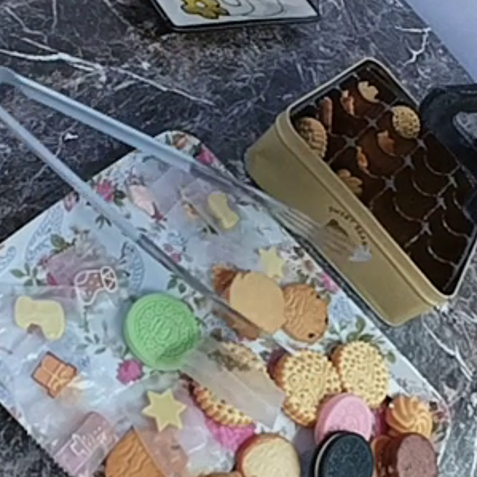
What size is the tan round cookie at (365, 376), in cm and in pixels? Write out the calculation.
Real size ≈ 4.8 cm
Edge pixels: (351, 341), (377, 406)
Apparent size = √((377 − 351)² + (406 − 341)²) = 70 px
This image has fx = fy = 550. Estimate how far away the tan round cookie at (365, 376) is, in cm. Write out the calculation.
Distance = focal length × real size ÷ apparent size = 550 × 4.8 ÷ 70 = 37.7 cm
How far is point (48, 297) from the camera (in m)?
0.261
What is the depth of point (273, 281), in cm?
34.2
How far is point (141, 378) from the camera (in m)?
0.280
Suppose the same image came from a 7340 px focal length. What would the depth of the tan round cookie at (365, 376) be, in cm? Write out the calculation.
Distance = focal length × real size ÷ apparent size = 7340 × 4.8 ÷ 70 = 503.3 cm
